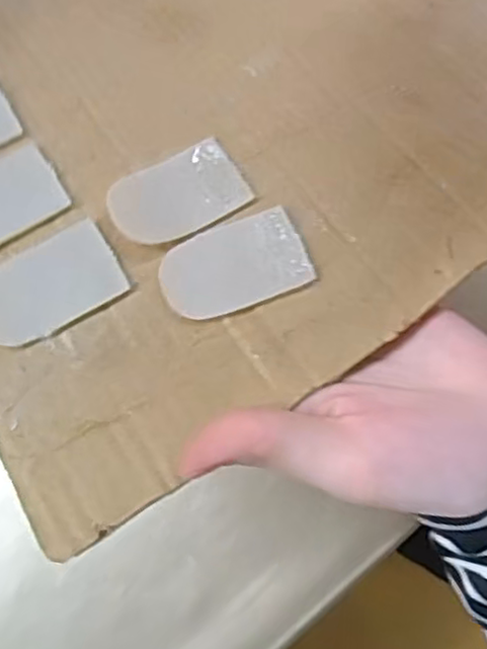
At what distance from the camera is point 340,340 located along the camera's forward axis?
9.13 inches

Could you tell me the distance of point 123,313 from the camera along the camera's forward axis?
0.780 ft

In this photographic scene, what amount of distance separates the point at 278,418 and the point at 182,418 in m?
0.033

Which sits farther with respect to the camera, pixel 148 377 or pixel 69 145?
pixel 69 145

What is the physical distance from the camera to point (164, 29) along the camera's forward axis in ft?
0.900

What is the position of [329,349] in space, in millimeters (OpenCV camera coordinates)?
(29, 8, 231)

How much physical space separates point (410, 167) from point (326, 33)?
0.241 feet

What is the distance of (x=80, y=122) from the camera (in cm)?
26.3

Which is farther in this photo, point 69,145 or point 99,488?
point 69,145

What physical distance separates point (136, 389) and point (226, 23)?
16.1cm

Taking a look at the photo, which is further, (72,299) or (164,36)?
(164,36)

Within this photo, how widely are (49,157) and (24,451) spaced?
11.0cm

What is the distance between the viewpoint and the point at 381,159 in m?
0.259

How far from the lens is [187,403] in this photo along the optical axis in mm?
228

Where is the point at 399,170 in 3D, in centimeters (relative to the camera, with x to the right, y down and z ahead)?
(6.1, -6.0, 25.7)

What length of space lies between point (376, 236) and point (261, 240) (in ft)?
0.140

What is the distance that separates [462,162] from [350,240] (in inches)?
2.25

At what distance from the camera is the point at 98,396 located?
22.8 centimetres

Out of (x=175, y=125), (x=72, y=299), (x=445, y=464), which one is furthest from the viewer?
(x=175, y=125)

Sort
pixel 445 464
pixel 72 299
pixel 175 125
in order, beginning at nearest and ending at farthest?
1. pixel 445 464
2. pixel 72 299
3. pixel 175 125

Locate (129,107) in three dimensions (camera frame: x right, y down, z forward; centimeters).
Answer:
(-4.7, -8.9, 26.5)

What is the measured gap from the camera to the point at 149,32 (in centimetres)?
27.4

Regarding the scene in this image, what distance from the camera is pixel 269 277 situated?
0.787 ft
